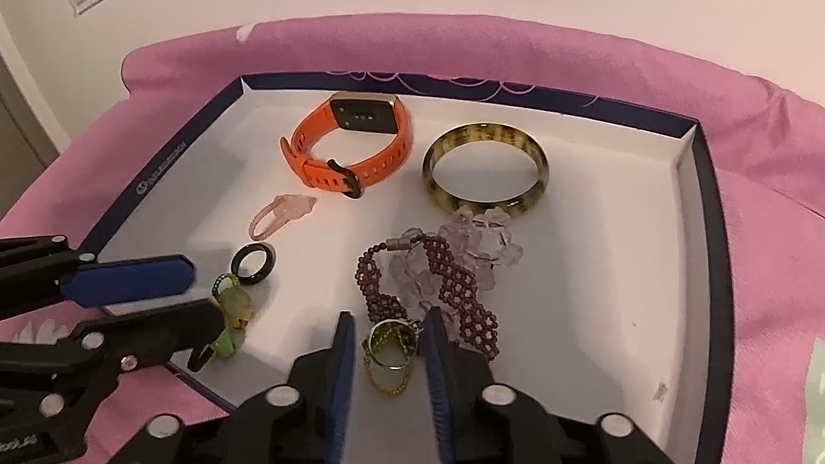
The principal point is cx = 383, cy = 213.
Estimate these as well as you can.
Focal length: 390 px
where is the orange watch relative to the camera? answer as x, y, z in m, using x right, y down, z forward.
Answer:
(-0.021, -0.065, 0.218)
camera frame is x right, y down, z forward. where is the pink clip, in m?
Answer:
(-0.049, -0.009, 0.189)
